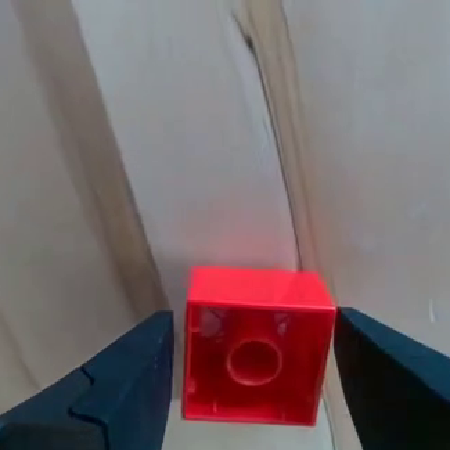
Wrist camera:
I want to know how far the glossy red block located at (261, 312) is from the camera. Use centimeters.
9.6 centimeters from the camera.
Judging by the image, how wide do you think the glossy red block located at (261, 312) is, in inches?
Somewhere near 1.2 inches.
